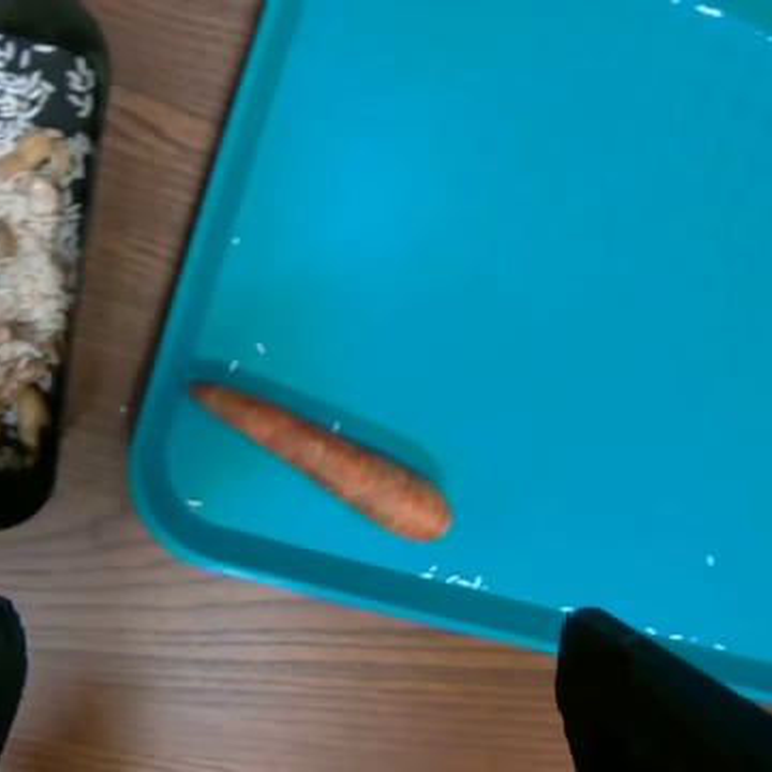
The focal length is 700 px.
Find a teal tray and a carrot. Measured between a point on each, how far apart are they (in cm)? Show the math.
Teal tray: at (584, 256), depth ~ 30.0 cm
Carrot: at (369, 481), depth ~ 28.5 cm
Difference across the image ~ 13.4 cm
Depth difference = 30.0 - 28.5 = 1.5 cm
Total distance = sqrt(difference across the image**2 + depth difference**2) = sqrt(13.4**2 + 1.5**2) = 13.5 cm
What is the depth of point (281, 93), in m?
0.27
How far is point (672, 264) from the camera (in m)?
0.31
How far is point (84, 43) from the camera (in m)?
0.25
